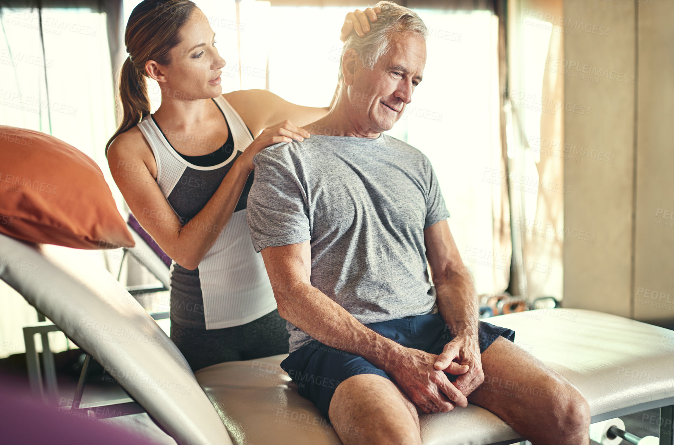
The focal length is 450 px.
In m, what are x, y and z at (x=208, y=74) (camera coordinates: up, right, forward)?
(0.43, -0.37, 1.30)

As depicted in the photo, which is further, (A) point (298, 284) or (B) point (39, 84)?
(B) point (39, 84)

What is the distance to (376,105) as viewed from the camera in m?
1.32

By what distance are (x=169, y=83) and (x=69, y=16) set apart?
2630 millimetres

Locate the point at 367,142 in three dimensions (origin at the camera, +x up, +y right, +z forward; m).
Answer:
(0.24, 0.09, 1.37)

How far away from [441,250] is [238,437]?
2.54ft

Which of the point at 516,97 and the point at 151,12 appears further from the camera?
the point at 516,97

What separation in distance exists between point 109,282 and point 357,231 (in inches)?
25.8

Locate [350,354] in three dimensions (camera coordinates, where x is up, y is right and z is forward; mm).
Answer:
(-308, 31, 1047)

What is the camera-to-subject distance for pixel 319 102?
3656 millimetres

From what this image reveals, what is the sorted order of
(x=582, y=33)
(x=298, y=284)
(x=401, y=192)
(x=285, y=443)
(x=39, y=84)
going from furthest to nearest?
(x=39, y=84) → (x=582, y=33) → (x=401, y=192) → (x=298, y=284) → (x=285, y=443)

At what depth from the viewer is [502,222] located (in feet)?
13.5

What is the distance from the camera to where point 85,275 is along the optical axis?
0.89 metres

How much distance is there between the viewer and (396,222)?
50.3 inches

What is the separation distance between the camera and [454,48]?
12.8 ft

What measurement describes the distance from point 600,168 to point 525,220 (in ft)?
7.20

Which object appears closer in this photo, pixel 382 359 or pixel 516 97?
pixel 382 359

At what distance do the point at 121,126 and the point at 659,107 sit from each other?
1.95 metres

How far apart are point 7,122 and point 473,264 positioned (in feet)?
12.6

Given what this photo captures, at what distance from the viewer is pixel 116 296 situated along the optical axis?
1.03 m

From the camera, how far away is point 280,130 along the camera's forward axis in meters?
1.24

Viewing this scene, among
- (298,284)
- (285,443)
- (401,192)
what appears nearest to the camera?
(285,443)

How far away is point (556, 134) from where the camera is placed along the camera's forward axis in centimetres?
363
